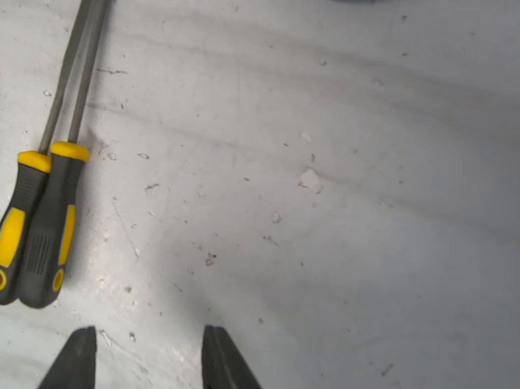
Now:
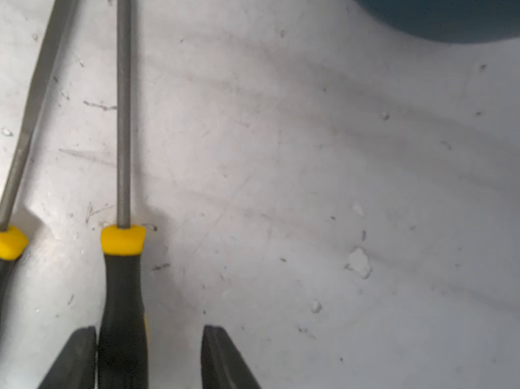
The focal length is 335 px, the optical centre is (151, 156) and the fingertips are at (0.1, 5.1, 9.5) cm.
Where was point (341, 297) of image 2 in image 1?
[298, 210]
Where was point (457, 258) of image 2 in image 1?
[399, 175]
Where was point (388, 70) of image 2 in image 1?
[322, 27]
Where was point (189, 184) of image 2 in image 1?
[171, 122]
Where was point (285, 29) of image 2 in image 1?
[238, 5]
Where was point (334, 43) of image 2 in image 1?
[276, 12]
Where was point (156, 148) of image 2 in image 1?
[147, 98]
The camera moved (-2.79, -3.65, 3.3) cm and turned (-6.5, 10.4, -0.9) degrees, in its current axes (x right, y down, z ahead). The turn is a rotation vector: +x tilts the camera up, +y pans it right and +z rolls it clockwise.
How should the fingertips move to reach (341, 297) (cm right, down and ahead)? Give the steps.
Match in image 1: (298, 210)
Lens distortion: small
With the camera's turn undone = (298, 210) rotated by (6.5, -10.4, 0.9) degrees = (228, 171)
Shift in y = 171 - 297 = -126 px
Pixels from centre = 171 - 156 = 15 px
Depth = (focal length * move down - pixels from centre * move ahead) / shift = (335 * (-3.65) - 15 * 3.3) / (-126) = (-1222.75 - 49.5) / (-126) = -1272.25 / (-126) = 10.1 cm
Right of the camera: about 5.7 cm
Down from the camera: about 4.0 cm
From the fingertips = (right, down, depth) - fingertips = (5.7, 4.0, 10.1) - (0.1, 5.1, 9.5) = (5.6, -1.1, 0.6) cm
Would closing now pinch that exact spot? no
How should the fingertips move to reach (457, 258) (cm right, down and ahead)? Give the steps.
Match in image 1: (399, 175)
Lens distortion: small
With the camera's turn undone = (399, 175) rotated by (6.5, -10.4, 0.9) degrees = (315, 140)
Shift in x = 315 - 457 = -142 px
Pixels from centre = 315 - 151 = 164 px
Depth = (focal length * move right - pixels from centre * move ahead) / shift = (335 * (-2.79) - 164 * 3.3) / (-142) = (-934.65 - 541.2) / (-142) = -1475.85 / (-142) = 10.4 cm
Right of the camera: about 9.5 cm
Down from the camera: about 3.0 cm
From the fingertips = (right, down, depth) - fingertips = (9.5, 3.0, 10.4) - (0.1, 5.1, 9.5) = (9.4, -2.1, 0.9) cm
Would closing now pinch that exact spot? no
